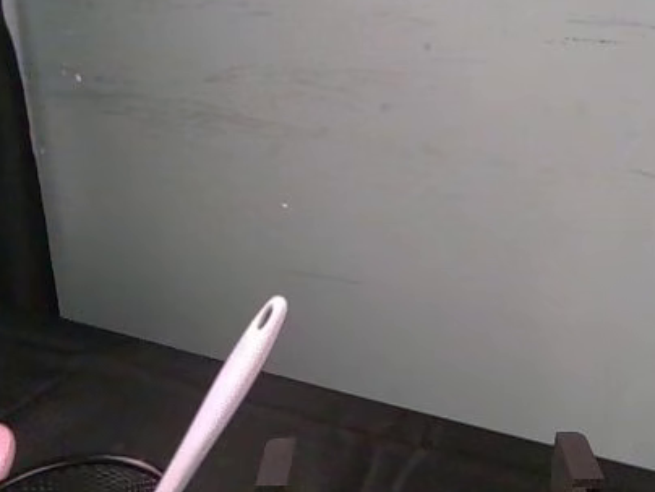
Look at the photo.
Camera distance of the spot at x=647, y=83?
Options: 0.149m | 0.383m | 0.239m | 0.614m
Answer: 0.614m
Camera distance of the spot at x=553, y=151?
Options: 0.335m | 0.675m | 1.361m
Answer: 0.675m
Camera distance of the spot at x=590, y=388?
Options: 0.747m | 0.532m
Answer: 0.747m
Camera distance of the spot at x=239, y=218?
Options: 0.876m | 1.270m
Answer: 0.876m
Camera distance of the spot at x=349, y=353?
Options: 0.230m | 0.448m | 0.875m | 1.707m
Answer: 0.875m
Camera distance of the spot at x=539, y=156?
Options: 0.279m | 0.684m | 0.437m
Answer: 0.684m
